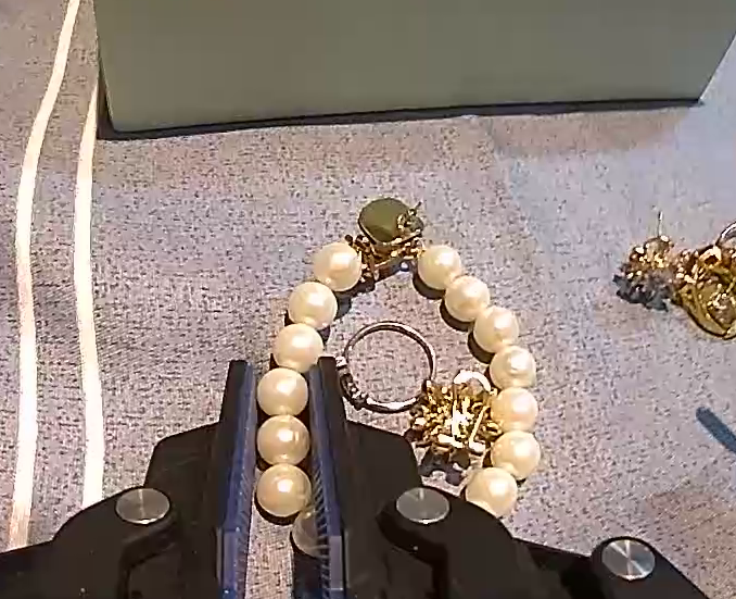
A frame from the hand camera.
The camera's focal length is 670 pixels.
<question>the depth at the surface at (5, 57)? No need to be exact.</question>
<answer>6 inches from the camera.</answer>
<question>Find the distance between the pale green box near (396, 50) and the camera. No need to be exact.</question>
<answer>About 6 inches from the camera.</answer>
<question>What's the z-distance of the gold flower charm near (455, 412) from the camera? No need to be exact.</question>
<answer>It's 5 inches away.</answer>
